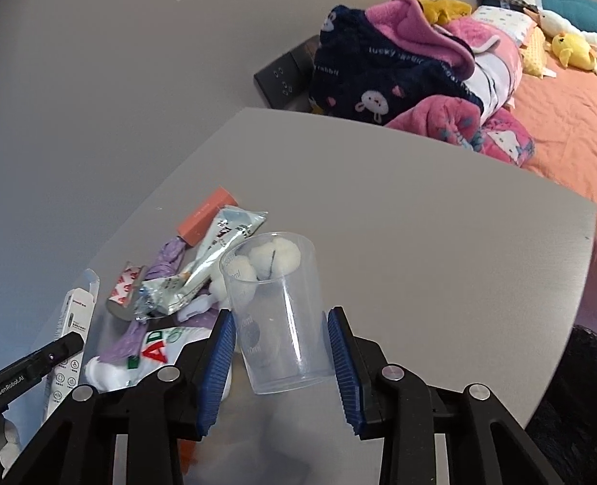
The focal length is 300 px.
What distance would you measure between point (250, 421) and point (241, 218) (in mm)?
173

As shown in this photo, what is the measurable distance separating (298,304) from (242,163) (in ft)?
0.888

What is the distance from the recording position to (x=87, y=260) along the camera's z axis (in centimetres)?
37.3

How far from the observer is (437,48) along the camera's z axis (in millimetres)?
320

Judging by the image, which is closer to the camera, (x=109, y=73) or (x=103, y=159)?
(x=109, y=73)

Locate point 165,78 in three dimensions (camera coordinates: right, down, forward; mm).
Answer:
(-186, -235, 346)

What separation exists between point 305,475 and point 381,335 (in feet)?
0.327

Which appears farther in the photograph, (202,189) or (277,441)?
(202,189)

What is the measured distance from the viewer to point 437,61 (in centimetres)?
32.1

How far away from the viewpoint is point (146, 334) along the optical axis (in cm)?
19.9

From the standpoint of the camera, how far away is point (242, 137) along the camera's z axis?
39.0 cm

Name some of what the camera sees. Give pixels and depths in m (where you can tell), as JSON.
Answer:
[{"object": "orange sheet", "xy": [595, 150]}, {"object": "black bag", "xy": [595, 411]}, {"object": "orange box", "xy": [206, 213], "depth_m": 0.284}, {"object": "clear plastic cup", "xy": [281, 314]}, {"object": "silver tube", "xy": [209, 251], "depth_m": 0.242}]

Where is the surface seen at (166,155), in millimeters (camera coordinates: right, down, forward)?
(-197, -132, 402)

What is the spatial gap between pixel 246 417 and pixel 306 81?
0.532 meters

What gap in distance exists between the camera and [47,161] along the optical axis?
0.277 m

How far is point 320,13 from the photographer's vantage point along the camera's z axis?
0.456 meters

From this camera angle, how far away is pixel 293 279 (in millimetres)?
119

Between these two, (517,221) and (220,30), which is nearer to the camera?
(517,221)
